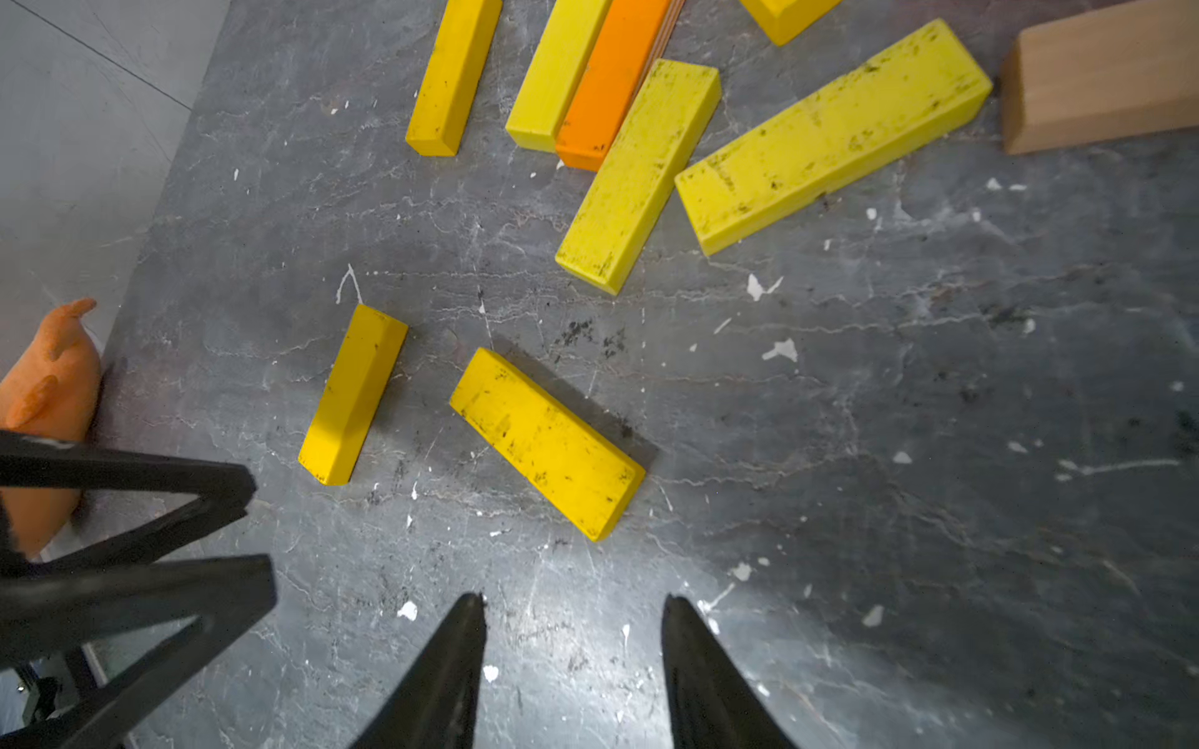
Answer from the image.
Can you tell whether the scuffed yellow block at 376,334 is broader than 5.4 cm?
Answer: No
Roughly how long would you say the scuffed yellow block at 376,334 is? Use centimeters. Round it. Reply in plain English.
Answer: 9 cm or so.
